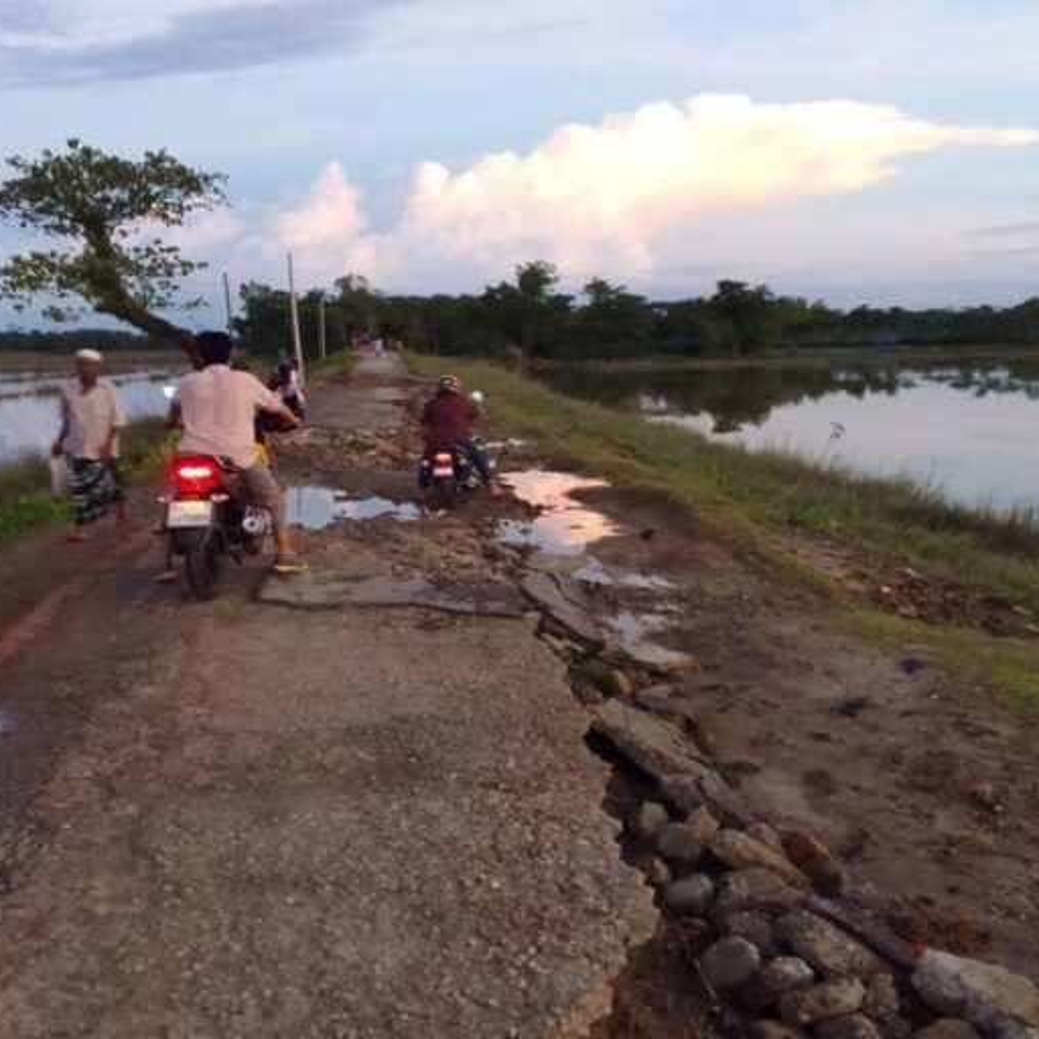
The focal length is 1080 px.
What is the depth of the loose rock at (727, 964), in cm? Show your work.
Edges: (700, 964), (761, 964)
True size ≈ 17.5 cm
Apparent size = 761 - 700 = 61 px
Depth = focal length * true size / apparent size = 1080 * 17.5 / 61 = 309.8 cm
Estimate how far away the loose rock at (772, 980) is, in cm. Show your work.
Edges: (740, 999), (805, 962)
True size ≈ 20.7 cm
Apparent size = sqrt((805 - 740)^2 + (999 - 962)^2) = 75 px
Depth = focal length * true size / apparent size = 1080 * 20.7 / 75 = 298.1 cm
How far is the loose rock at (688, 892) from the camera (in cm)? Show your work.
Edges: (662, 894), (713, 894)
True size ≈ 16.0 cm
Apparent size = 713 - 662 = 51 px
Depth = focal length * true size / apparent size = 1080 * 16.0 / 51 = 338.8 cm
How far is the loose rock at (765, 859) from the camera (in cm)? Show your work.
Edges: (708, 848), (807, 879)
True size ≈ 35.0 cm
Apparent size = sqrt((807 - 708)^2 + (879 - 848)^2) = 104 px
Depth = focal length * true size / apparent size = 1080 * 35.0 / 104 = 363.5 cm
